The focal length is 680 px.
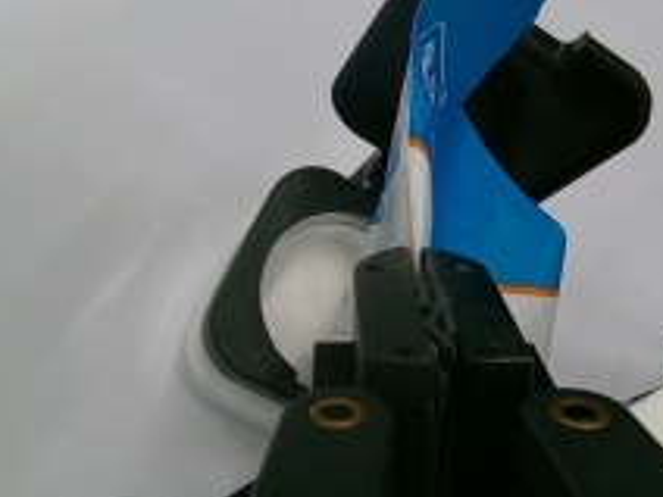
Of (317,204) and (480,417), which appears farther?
(317,204)

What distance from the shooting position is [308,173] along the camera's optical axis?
0.714 feet

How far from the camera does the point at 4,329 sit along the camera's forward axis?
0.250m

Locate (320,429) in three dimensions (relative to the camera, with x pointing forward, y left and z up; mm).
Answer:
(72, 1, -19)

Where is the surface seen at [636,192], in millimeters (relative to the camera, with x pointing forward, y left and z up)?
(373, -169, 31)

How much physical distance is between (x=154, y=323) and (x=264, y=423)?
59 millimetres

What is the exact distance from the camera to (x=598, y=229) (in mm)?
357

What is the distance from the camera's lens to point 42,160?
0.897 feet

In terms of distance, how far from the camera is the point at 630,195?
372mm

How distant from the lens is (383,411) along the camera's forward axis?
7.5cm

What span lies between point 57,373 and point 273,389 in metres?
0.103

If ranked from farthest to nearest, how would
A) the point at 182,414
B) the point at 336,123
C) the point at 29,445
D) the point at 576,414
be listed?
the point at 336,123
the point at 182,414
the point at 29,445
the point at 576,414

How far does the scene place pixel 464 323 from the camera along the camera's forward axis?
0.089m

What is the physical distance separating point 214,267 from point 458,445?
0.212m

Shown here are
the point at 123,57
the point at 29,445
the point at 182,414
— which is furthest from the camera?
the point at 123,57

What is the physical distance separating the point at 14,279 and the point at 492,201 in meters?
0.188

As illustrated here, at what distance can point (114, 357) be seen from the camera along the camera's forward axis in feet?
0.852

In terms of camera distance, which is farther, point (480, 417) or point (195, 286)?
point (195, 286)

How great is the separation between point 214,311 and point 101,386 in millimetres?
87

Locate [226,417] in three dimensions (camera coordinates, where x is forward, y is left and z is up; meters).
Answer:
(0.267, 0.042, -0.067)

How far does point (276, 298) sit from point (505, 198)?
0.262 ft

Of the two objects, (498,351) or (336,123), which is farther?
(336,123)

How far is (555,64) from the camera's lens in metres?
0.167
